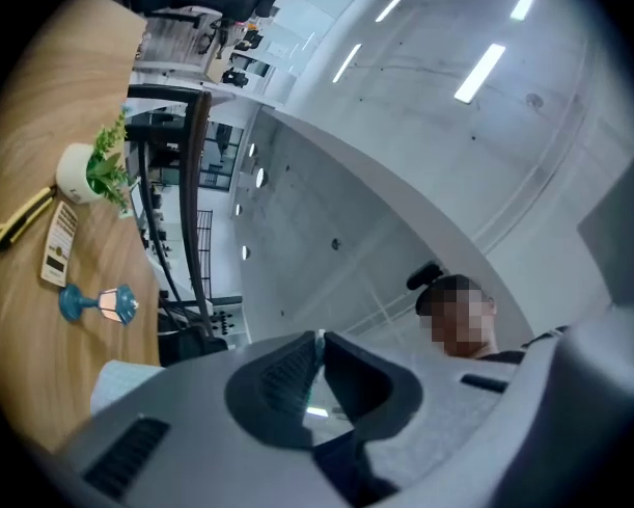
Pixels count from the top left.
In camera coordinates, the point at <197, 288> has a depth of 1.06 metres.
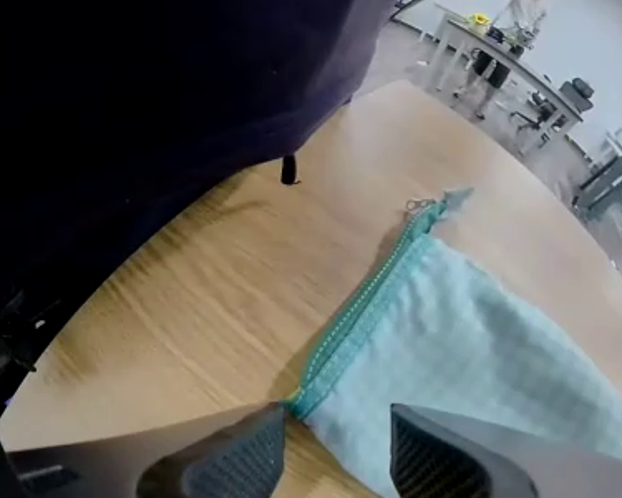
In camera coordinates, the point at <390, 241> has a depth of 0.19 metres.
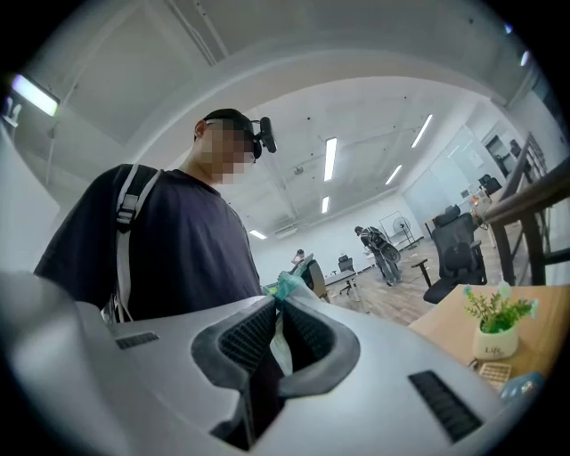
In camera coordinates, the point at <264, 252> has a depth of 5.79 metres.
